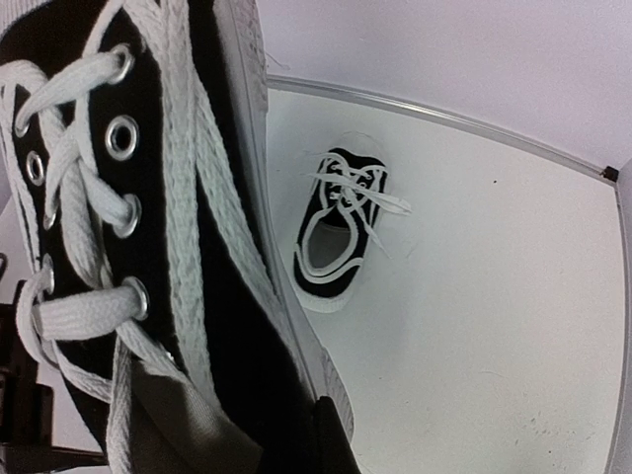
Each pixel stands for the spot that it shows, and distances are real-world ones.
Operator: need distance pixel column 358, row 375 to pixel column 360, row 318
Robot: It comes to 0.066 meters.
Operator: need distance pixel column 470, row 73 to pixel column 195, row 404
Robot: It comes to 0.555 meters.
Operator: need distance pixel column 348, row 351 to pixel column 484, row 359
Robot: It comes to 0.165 meters.
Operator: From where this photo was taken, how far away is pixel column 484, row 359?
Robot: About 0.349 meters.
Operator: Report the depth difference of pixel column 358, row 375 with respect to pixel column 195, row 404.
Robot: The gap is 0.277 meters.
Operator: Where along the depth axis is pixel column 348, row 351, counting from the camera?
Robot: Its depth is about 0.366 meters.
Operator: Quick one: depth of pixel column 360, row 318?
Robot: Roughly 0.382 meters from the viewpoint.
